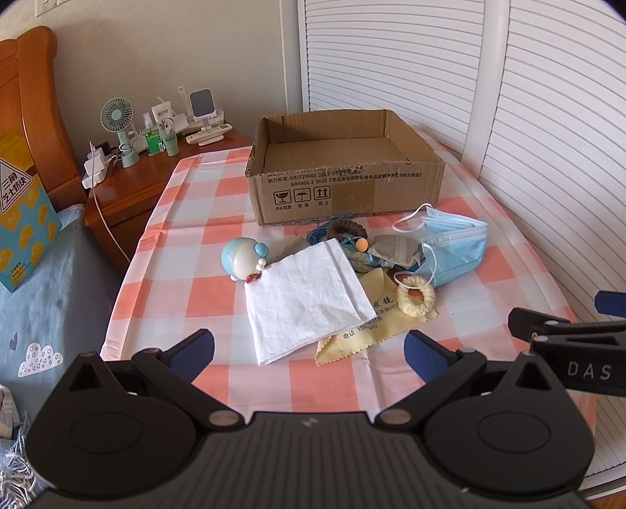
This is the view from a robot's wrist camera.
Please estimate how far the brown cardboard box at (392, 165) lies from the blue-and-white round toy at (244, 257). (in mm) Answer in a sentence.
The estimated distance from the blue-and-white round toy at (244, 257) to the brown cardboard box at (392, 165) is 203 millimeters.
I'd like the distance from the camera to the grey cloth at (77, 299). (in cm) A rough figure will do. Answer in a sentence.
Along the camera's viewing axis, the grey cloth at (77, 299) is 45 centimeters out.
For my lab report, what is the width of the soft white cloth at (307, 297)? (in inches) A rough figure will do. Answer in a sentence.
The width across the soft white cloth at (307, 297) works out to 4 inches.
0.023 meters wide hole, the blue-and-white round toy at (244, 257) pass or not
no
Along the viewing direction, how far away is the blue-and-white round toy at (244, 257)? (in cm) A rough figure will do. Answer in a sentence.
The blue-and-white round toy at (244, 257) has a depth from the camera of 29 centimeters.
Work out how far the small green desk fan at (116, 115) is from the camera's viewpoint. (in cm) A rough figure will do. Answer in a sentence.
The camera is separated from the small green desk fan at (116, 115) by 61 centimeters.
